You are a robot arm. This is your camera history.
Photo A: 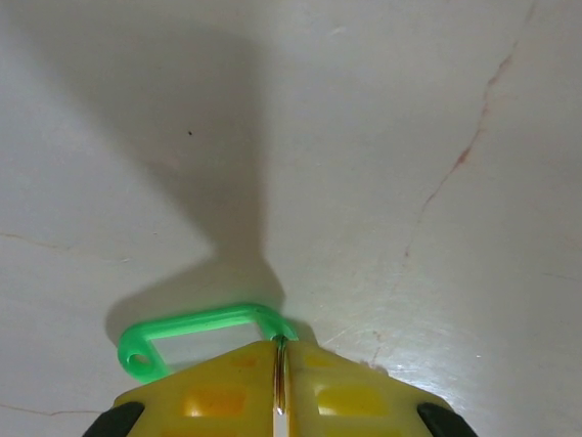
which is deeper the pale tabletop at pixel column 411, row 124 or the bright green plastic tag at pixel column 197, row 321 the bright green plastic tag
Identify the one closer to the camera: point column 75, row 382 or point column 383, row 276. point column 383, row 276
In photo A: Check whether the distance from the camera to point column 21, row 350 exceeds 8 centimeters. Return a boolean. true
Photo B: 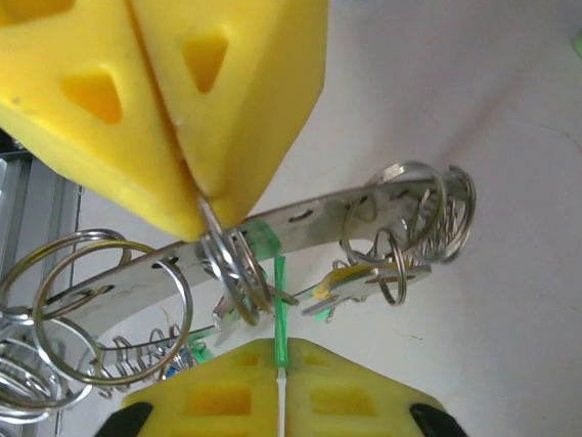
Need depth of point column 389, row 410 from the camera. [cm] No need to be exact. about 6 centimeters
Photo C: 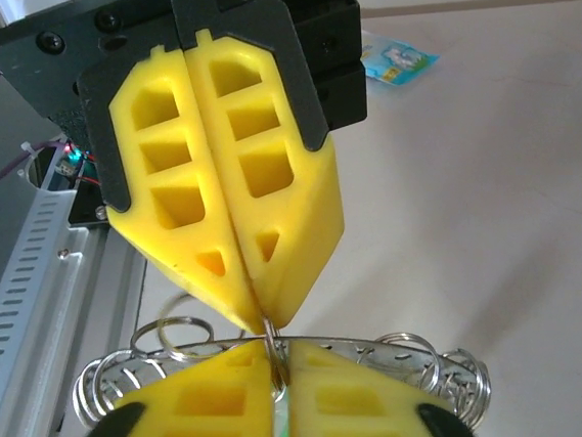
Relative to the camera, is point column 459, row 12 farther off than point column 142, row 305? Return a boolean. true
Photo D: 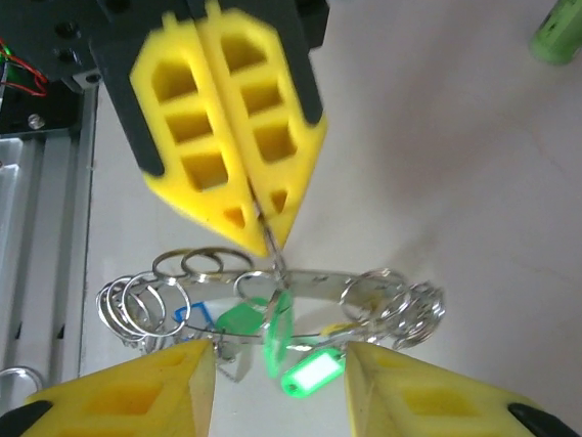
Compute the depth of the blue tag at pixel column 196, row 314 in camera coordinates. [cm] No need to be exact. about 28 centimeters
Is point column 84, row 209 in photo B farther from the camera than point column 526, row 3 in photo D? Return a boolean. false
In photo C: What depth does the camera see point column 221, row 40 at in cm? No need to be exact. about 9 centimeters
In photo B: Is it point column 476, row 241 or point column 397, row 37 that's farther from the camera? point column 397, row 37
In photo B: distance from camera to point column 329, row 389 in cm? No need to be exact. about 7 centimeters
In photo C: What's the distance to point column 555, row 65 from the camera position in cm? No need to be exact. about 51 centimeters
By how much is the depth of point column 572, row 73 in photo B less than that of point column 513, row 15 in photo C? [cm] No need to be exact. 22 centimeters
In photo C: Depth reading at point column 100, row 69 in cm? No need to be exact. about 10 centimeters
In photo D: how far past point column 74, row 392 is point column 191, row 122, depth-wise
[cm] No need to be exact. about 4 centimeters
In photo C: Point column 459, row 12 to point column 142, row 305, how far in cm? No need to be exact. about 61 centimeters
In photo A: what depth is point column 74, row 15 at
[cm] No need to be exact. about 6 centimeters
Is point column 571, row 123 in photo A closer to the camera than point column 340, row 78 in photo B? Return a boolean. true
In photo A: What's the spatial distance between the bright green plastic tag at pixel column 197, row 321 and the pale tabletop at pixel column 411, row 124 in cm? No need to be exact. about 7 centimeters
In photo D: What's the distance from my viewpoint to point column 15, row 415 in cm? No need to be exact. about 6 centimeters
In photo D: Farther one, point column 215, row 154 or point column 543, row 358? point column 543, row 358
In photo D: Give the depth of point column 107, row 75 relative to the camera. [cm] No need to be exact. about 10 centimeters
